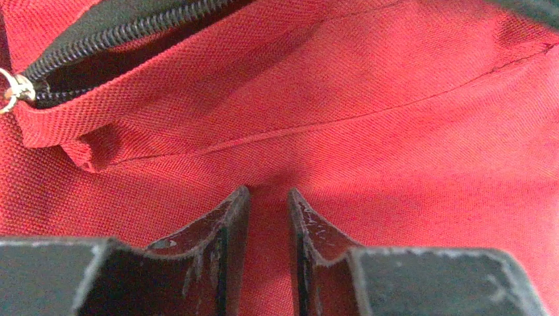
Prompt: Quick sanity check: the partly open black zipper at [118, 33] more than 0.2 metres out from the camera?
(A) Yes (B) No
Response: B

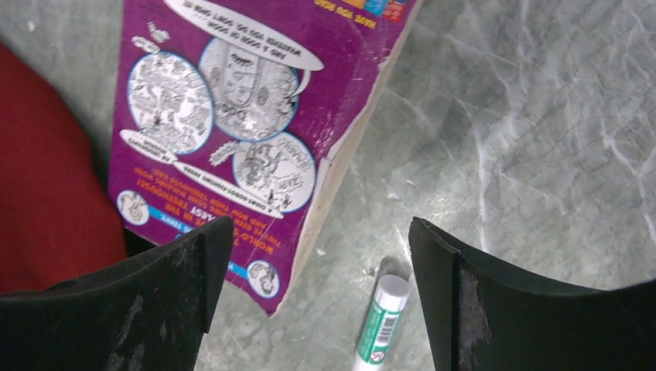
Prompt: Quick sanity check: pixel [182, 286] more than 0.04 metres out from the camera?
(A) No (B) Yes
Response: B

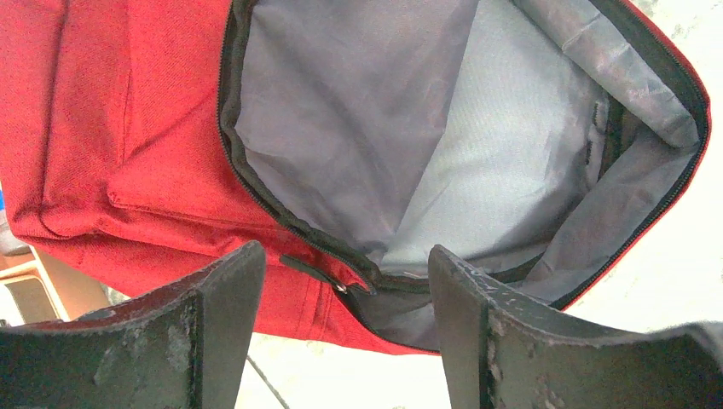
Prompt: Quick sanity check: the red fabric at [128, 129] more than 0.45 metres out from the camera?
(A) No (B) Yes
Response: A

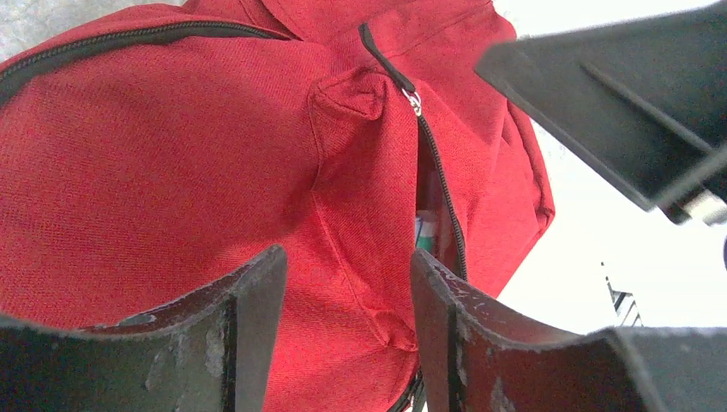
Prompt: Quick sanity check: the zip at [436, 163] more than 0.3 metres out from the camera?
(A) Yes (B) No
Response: B

